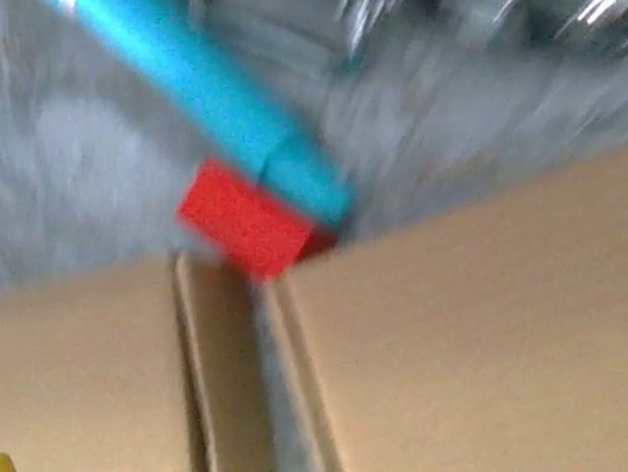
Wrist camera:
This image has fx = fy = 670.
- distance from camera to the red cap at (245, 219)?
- 10.7 inches
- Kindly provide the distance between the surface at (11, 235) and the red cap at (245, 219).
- 6.2 inches
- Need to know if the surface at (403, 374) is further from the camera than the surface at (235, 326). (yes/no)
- no
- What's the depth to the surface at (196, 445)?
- 9.5 inches
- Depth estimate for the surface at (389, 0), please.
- 10.2 inches
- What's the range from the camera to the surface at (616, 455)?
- 7.4 inches
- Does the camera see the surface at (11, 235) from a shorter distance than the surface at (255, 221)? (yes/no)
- no
